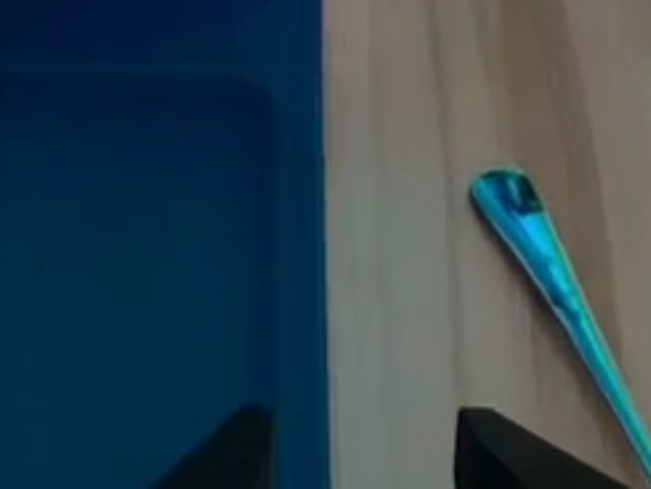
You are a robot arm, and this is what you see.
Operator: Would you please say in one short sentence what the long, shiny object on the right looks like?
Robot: It looks like the handle of a metallic blue-green utensil.
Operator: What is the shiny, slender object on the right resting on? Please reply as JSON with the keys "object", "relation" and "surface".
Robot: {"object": "shiny slender object", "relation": "on", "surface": "table"}
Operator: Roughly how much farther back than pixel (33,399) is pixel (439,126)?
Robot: approximately 4.4 cm
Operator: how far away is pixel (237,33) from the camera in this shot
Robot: approximately 27.2 cm
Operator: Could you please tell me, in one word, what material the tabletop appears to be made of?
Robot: Wood
